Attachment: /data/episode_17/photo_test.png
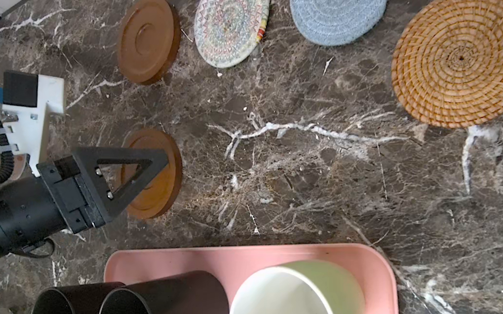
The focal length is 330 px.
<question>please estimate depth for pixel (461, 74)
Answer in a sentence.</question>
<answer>The distance from the camera to pixel (461, 74) is 9.8 inches.</answer>
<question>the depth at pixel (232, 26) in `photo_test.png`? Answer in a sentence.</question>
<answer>The estimated depth of pixel (232, 26) in `photo_test.png` from the camera is 15.4 inches.</answer>
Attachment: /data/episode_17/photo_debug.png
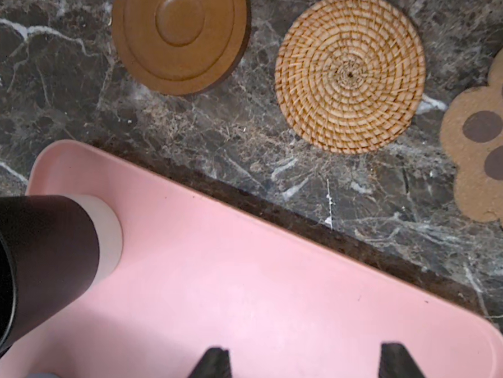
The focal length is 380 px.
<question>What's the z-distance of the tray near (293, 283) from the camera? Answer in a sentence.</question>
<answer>The tray near (293, 283) has a depth from the camera of 11.2 inches.</answer>
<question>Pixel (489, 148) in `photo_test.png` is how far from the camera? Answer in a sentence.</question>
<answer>In camera coordinates, pixel (489, 148) in `photo_test.png` has a depth of 9.2 inches.</answer>
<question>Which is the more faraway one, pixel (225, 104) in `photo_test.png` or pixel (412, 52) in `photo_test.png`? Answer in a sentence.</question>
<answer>Comparing pixel (412, 52) in `photo_test.png` and pixel (225, 104) in `photo_test.png`, the more distant object is pixel (225, 104) in `photo_test.png`.</answer>
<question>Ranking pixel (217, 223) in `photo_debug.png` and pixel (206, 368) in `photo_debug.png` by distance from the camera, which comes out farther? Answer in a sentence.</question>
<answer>From the camera's viewpoint, the farther of pixel (217, 223) in `photo_debug.png` and pixel (206, 368) in `photo_debug.png` is pixel (217, 223) in `photo_debug.png`.</answer>
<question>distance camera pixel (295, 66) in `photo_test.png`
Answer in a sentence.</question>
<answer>Pixel (295, 66) in `photo_test.png` is at a depth of 13.5 inches.</answer>
